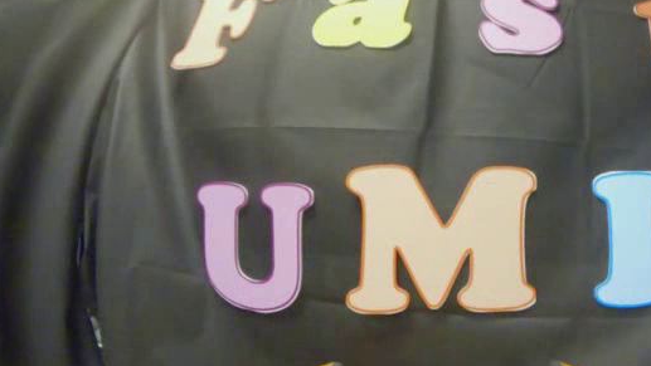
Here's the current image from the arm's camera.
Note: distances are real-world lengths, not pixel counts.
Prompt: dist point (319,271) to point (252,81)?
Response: Close to 50.1 centimeters.

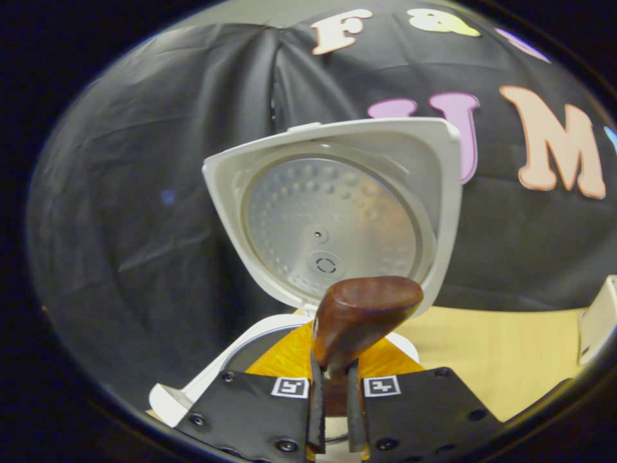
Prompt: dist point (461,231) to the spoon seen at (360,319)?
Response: Close to 52.1 centimeters.

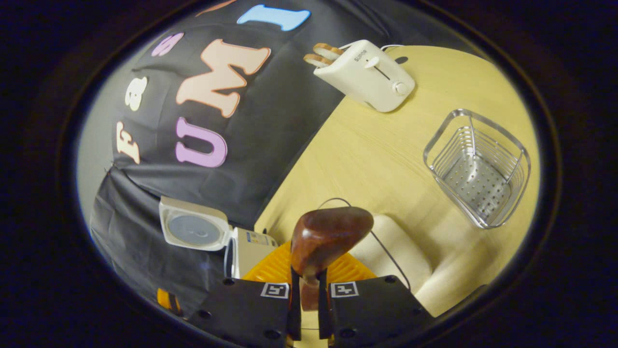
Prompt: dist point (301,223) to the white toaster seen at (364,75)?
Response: Close to 28.7 centimeters.

